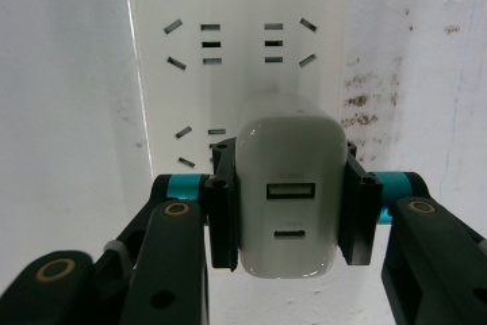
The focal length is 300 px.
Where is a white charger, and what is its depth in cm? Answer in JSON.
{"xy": [291, 142], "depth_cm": 8.3}
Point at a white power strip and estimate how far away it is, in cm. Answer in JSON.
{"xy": [226, 50], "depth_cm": 11.9}
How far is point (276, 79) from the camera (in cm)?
12.4
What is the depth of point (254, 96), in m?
0.125
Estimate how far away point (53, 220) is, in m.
0.163
